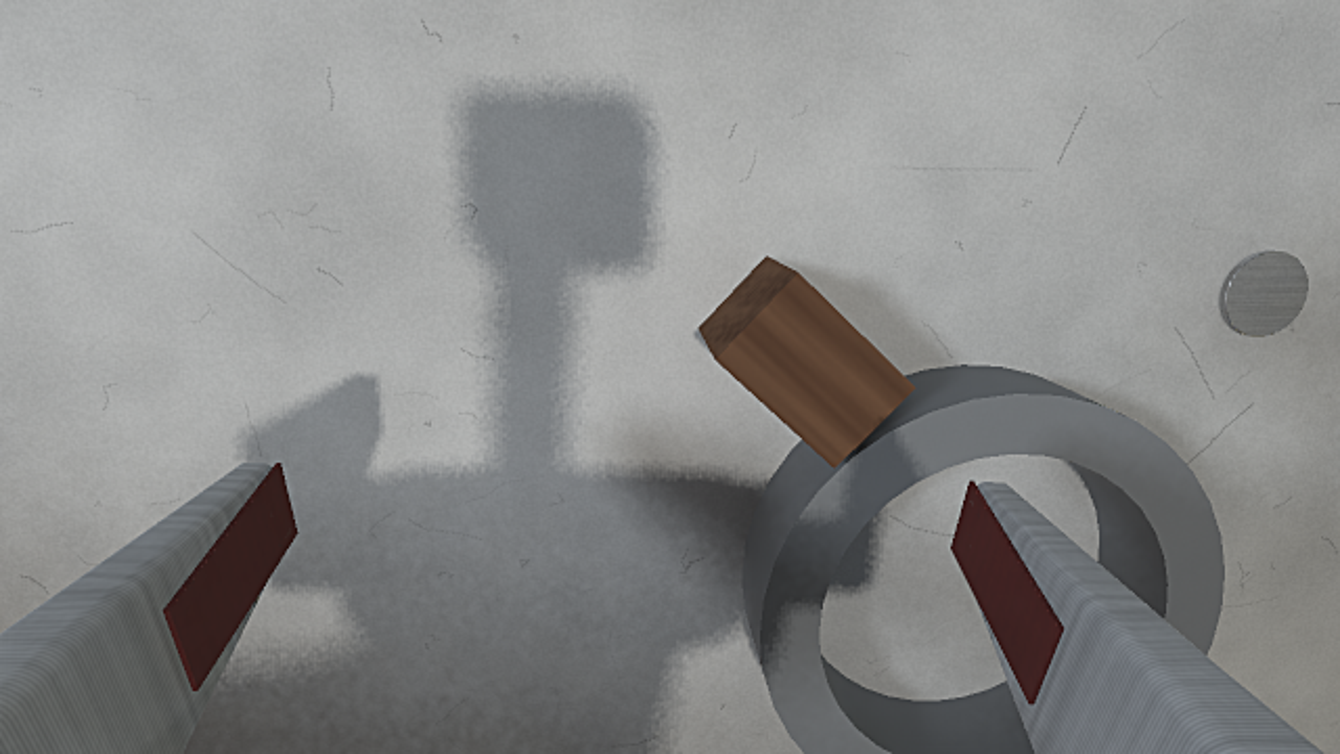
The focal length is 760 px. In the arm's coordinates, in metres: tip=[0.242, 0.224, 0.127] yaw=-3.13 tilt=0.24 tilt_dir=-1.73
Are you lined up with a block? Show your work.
Block: pixel (802, 361)
Going straight down, the gripper lands at: (625, 388)
Error right in the picture: about 0.031 m
Error up in the picture: about 0.015 m
Picture right, in the arm's axes = (cos(yaw), sin(yaw)) = (cos(-3.13), sin(-3.13)) = (-1.000, -0.012)
Picture up, in the arm's axes = (-sin(yaw), cos(yaw)) = (0.012, -1.000)
Move = error right * picture right + error up * picture up = 0.031 * (-1.000, -0.012) + 0.015 * (0.012, -1.000) = (-0.031, -0.015) m
New position = tip + move = (0.242, 0.224) + (-0.031, -0.015) = (0.211, 0.209) m
Distance to move = sqrt((-0.031)^2 + (-0.015)^2) = 0.034 m
Lined up (within 0.02 m)? 0.034 >= 0.02, so no
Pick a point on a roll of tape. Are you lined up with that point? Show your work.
Roll of tape: pixel (911, 445)
Going straight down, the gripper lands at: (625, 388)
Error right in the picture: about 0.056 m
Error up in the picture: about -0.004 m
Picture right, in the arm's axes = (cos(yaw), sin(yaw)) = (cos(-3.13), sin(-3.13)) = (-1.000, -0.012)
Picture up, in the arm's axes = (-sin(yaw), cos(yaw)) = (0.012, -1.000)
Move = error right * picture right + error up * picture up = 0.056 * (-1.000, -0.012) + (-0.004) * (0.012, -1.000) = (-0.056, 0.003) m
New position = tip + move = (0.242, 0.224) + (-0.056, 0.003) = (0.186, 0.227) m
Distance to move = sqrt((-0.056)^2 + 0.003^2) = 0.056 m
Lined up (within 0.02 m)? 0.056 >= 0.02, so no
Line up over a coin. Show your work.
Coin: pixel (1263, 294)
Going straight down, the gripper lands at: (625, 388)
Error right in the picture: about 0.142 m
Error up in the picture: about 0.025 m
Picture right, in the arm's axes = (cos(yaw), sin(yaw)) = (cos(-3.13), sin(-3.13)) = (-1.000, -0.012)
Picture up, in the arm's axes = (-sin(yaw), cos(yaw)) = (0.012, -1.000)
Move = error right * picture right + error up * picture up = 0.142 * (-1.000, -0.012) + 0.025 * (0.012, -1.000) = (-0.142, -0.027) m
New position = tip + move = (0.242, 0.224) + (-0.142, -0.027) = (0.100, 0.197) m
Distance to move = sqrt((-0.142)^2 + (-0.027)^2) = 0.145 m
Lined up to begin with (within 0.02 m)? 0.145 >= 0.02, so no
